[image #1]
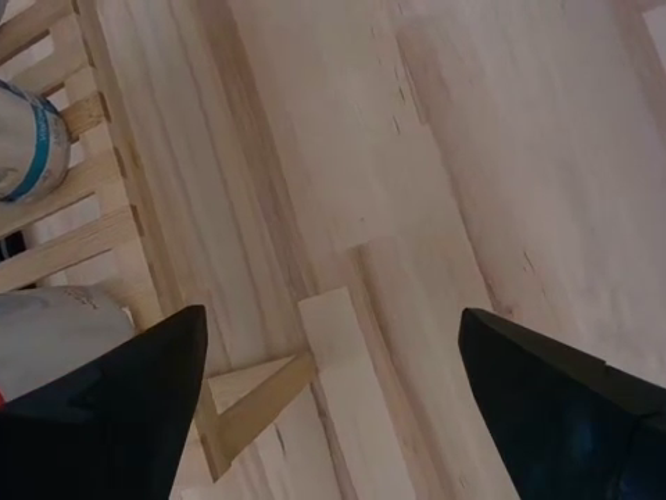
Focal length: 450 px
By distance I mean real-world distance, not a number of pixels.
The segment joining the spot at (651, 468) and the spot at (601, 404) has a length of 0.4 in.
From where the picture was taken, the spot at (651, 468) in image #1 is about 2.4 in away.
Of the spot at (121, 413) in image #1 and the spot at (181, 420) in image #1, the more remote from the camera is the spot at (181, 420) in image #1.
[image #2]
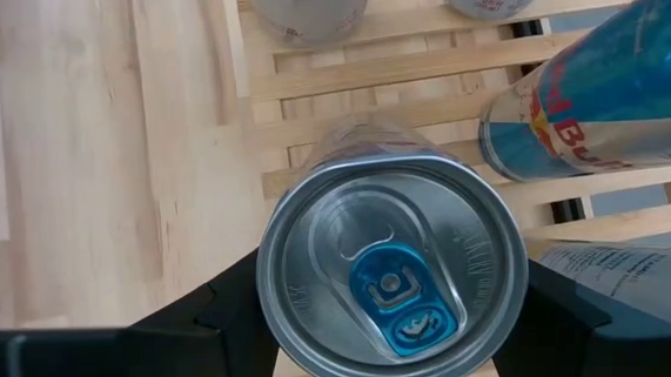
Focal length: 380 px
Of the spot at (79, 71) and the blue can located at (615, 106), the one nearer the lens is the blue can located at (615, 106).
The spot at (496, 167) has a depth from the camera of 7.9 in.
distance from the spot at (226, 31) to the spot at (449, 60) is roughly 10.3 in
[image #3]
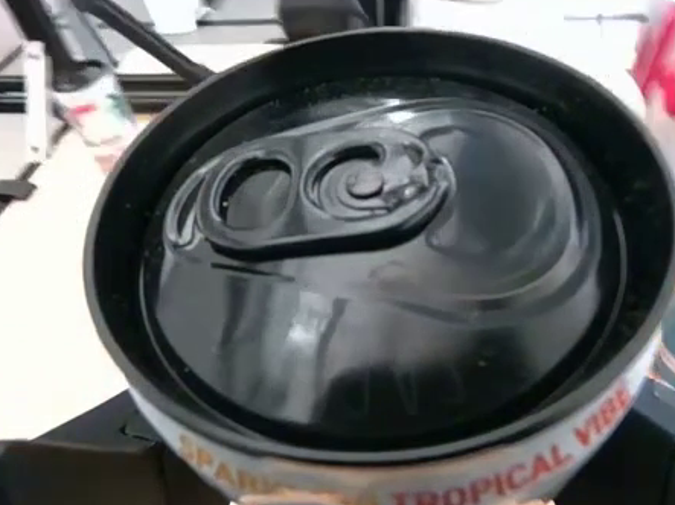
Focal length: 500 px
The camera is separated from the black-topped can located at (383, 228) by 2.7 in.
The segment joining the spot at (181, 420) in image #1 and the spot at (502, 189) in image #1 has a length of 10.9 in.
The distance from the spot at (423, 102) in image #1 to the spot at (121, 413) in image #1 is 12.0 in.
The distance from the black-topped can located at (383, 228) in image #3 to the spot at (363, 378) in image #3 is 0.8 in.
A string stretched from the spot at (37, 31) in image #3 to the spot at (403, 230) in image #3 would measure 28.2 in.
